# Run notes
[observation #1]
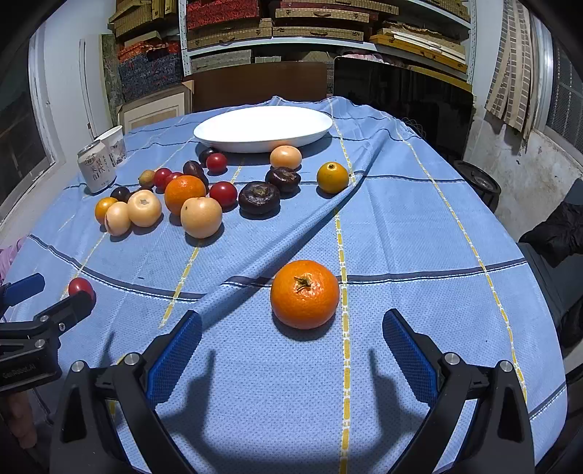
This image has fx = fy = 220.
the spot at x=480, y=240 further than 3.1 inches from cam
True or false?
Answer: True
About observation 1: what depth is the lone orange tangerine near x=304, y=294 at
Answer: 5.0 inches
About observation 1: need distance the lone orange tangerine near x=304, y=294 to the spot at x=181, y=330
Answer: 2.7 inches
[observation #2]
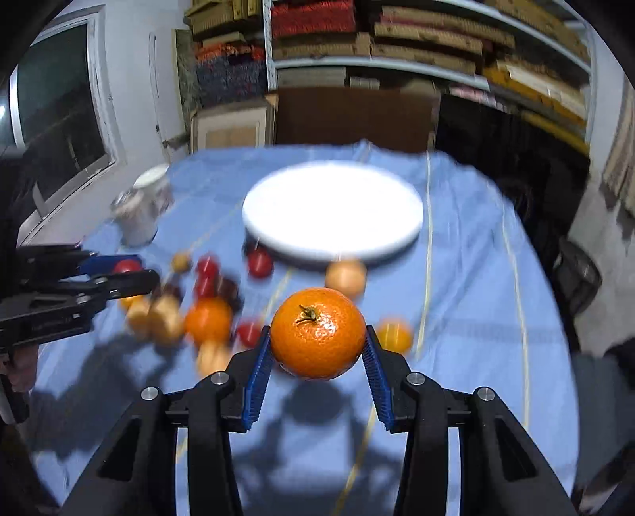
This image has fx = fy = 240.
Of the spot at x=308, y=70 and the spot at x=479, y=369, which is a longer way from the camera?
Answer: The spot at x=308, y=70
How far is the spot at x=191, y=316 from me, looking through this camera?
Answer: 7.6 inches
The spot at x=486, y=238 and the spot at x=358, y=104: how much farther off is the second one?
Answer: 29.6 inches
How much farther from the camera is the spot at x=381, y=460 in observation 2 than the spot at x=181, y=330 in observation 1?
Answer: 2.2 inches
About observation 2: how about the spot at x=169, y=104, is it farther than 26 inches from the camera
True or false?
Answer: True
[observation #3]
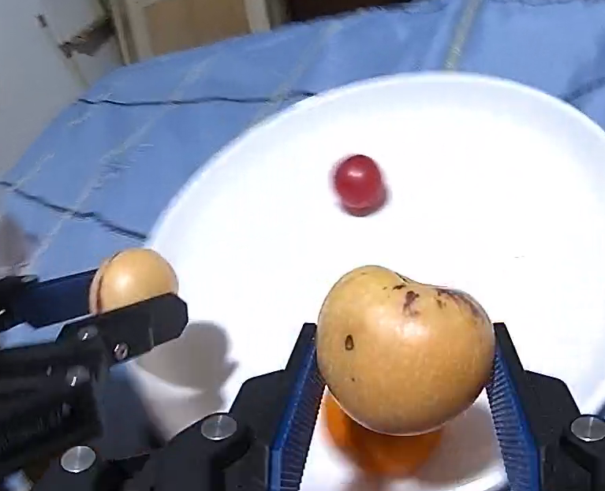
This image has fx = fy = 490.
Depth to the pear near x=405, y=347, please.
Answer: 3.7 inches
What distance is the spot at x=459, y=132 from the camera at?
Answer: 10.7 inches
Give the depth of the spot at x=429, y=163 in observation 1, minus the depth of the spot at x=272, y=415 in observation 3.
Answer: 9.0 inches
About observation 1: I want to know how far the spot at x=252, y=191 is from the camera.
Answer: 8.8 inches
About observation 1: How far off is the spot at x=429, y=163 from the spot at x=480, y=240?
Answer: 7.1 inches
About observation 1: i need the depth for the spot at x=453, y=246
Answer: 7.6 inches
